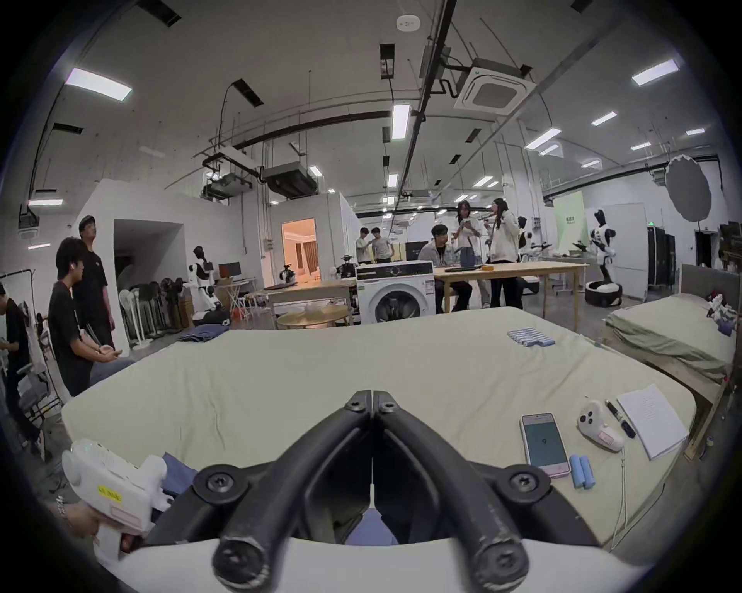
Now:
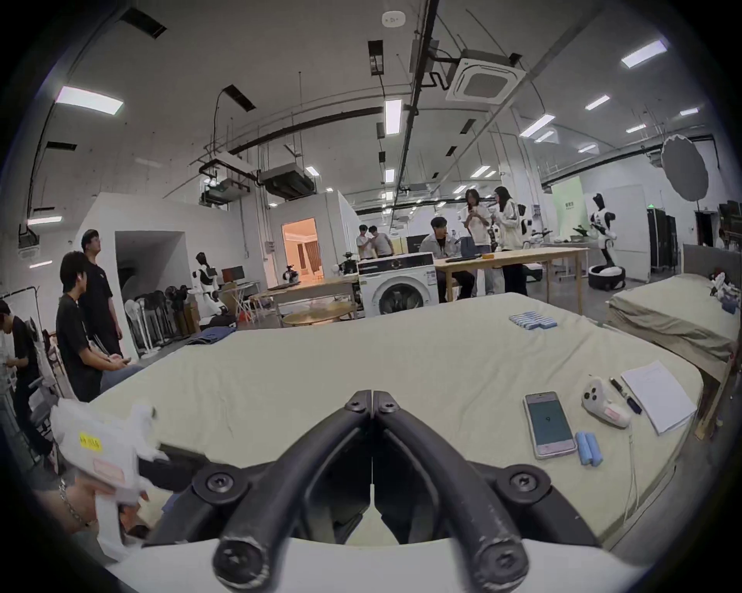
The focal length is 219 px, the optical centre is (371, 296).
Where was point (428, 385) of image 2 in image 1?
[426, 399]
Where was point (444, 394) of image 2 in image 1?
[442, 410]
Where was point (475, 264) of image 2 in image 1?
[473, 275]
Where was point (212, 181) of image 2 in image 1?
[215, 174]
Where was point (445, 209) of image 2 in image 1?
[445, 217]
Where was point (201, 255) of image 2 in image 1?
[198, 249]
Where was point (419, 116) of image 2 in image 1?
[426, 122]
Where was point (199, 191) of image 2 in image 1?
[202, 184]
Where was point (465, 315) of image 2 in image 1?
[464, 328]
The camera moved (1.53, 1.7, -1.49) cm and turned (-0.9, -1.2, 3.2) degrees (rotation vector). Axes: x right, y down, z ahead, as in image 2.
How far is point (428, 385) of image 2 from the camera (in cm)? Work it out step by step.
Match in image 1: (426, 399)
Lens distortion: too large to triangulate
Estimated depth ~ 49.7 cm
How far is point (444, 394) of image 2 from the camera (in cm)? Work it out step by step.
Match in image 1: (442, 410)
Lens distortion: too large to triangulate
Estimated depth ~ 45.1 cm
